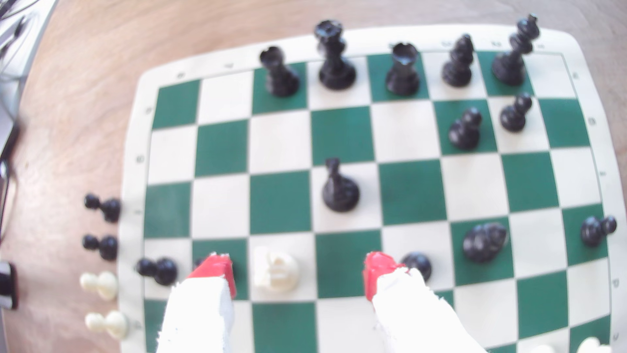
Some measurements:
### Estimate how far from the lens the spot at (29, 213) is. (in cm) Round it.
It's 26 cm away.

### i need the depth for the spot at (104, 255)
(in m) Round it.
About 0.23 m.

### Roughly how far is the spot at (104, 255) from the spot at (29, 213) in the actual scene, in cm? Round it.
12 cm

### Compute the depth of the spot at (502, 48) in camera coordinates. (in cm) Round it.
I'd say 24 cm.

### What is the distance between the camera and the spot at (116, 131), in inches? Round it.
The depth is 10 in.

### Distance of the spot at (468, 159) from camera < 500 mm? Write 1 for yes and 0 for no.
1

